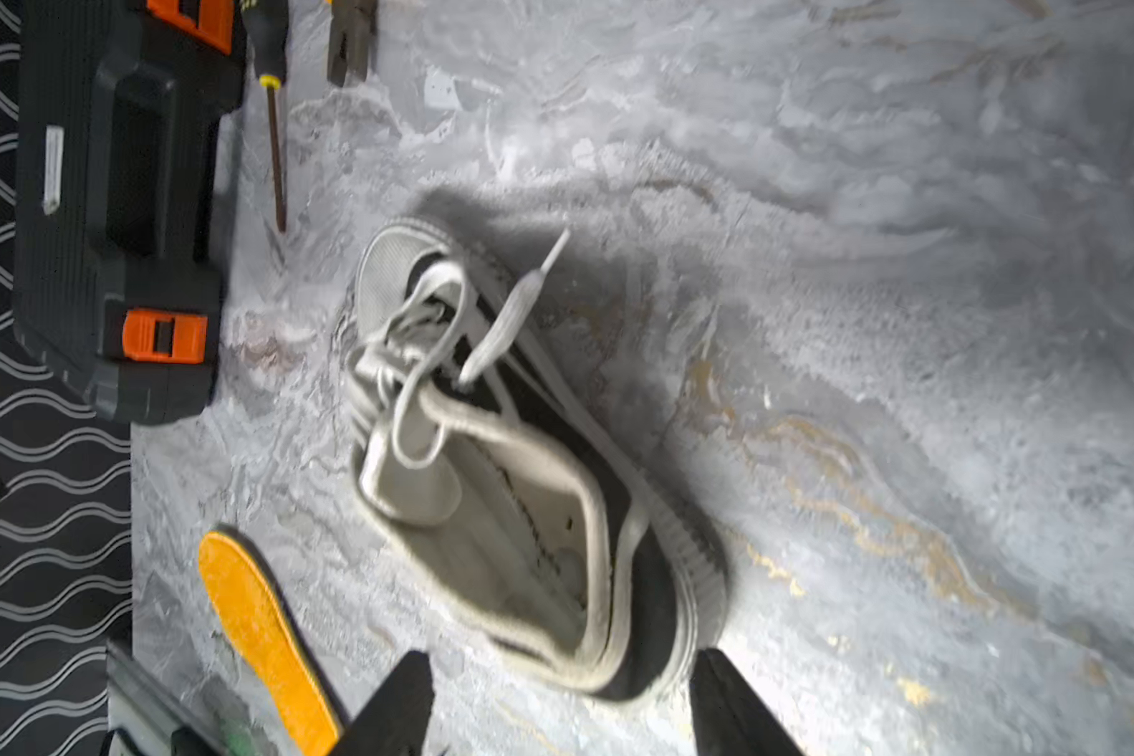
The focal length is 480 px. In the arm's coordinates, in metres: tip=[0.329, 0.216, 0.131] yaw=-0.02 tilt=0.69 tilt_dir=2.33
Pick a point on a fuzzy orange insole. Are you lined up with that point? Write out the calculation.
Fuzzy orange insole: pixel (248, 609)
Going straight down, the gripper lands at: (696, 558)
Error right in the picture ≈ -0.363 m
Error up in the picture ≈ -0.101 m
Picture right, in the arm's axes = (cos(yaw), sin(yaw)) = (cos(-0.02), sin(-0.02)) = (1.000, -0.020)
Picture up, in the arm's axes = (-sin(yaw), cos(yaw)) = (0.020, 1.000)
Move = error right × picture right + error up × picture up = -0.363 × (1.000, -0.020) + (-0.101) × (0.020, 1.000) = (-0.365, -0.094) m
Target = tip + move = (0.329, 0.216) + (-0.365, -0.094) = (-0.036, 0.122) m
Length of the move = √((-0.365)² + (-0.094)²) = 0.377 m
Lined up (within 0.02 m)? 0.377 ≥ 0.02, so no
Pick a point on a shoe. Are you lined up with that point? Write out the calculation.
Shoe: pixel (502, 490)
Going straight down, the gripper lands at: (696, 558)
Error right in the picture ≈ -0.090 m
Error up in the picture ≈ 0.015 m
Picture right, in the arm's axes = (cos(yaw), sin(yaw)) = (cos(-0.02), sin(-0.02)) = (1.000, -0.020)
Picture up, in the arm's axes = (-sin(yaw), cos(yaw)) = (0.020, 1.000)
Move = error right × picture right + error up × picture up = -0.090 × (1.000, -0.020) + 0.015 × (0.020, 1.000) = (-0.090, 0.017) m
Target = tip + move = (0.329, 0.216) + (-0.090, 0.017) = (0.239, 0.233) m
Length of the move = √((-0.090)² + 0.017²) = 0.092 m
Lined up (within 0.02 m)? 0.092 ≥ 0.02, so no
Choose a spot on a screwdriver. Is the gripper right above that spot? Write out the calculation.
Screwdriver: pixel (258, 24)
Going straight down, the gripper lands at: (696, 558)
Error right in the picture ≈ -0.312 m
Error up in the picture ≈ 0.301 m
Picture right, in the arm's axes = (cos(yaw), sin(yaw)) = (cos(-0.02), sin(-0.02)) = (1.000, -0.020)
Picture up, in the arm's axes = (-sin(yaw), cos(yaw)) = (0.020, 1.000)
Move = error right × picture right + error up × picture up = -0.312 × (1.000, -0.020) + 0.301 × (0.020, 1.000) = (-0.306, 0.307) m
Target = tip + move = (0.329, 0.216) + (-0.306, 0.307) = (0.023, 0.523) m
Length of the move = √((-0.306)² + 0.307²) = 0.433 m
Lined up (within 0.02 m)? 0.433 ≥ 0.02, so no
